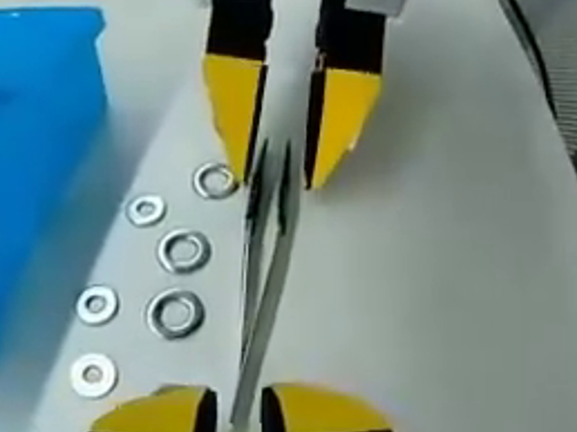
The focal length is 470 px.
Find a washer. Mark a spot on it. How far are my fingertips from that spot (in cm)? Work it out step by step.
Where the fingertips would meet: at (248, 396), depth ≈ 11.6 cm
Washer: at (188, 305), depth ≈ 15.7 cm
Forward = object depth − fingertip depth = 15.7 − 11.6 = 4.1 cm
Right of the fingertips ≈ -1.9 cm
Down from the fingertips ≈ -1.4 cm
Total distance = √(forward² + right² + down²) = √(4.1² + (-1.9)² + (-1.4)²) = 4.7 cm
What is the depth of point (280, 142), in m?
0.21
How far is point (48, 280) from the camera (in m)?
0.17
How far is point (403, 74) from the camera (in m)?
0.25
